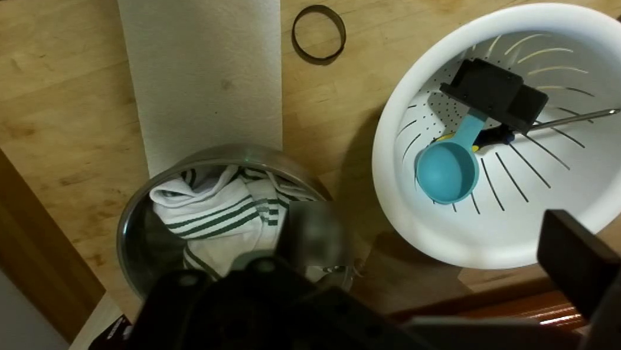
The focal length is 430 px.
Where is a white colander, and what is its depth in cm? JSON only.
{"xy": [574, 169], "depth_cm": 48.0}
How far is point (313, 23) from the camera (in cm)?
49.2
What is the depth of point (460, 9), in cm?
48.4
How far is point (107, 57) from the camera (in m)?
0.511
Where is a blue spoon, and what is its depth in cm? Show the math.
Pixel: (445, 164)
Edge pixels: (443, 140), (477, 179)
Apparent span = sqrt((477 - 443)^2 + (179 - 140)^2) = 52 px
Actual span ≈ 5.8 cm
Distance from the camera = focal length * actual span / apparent span = 430 * 5.8 / 52 = 48.0 cm
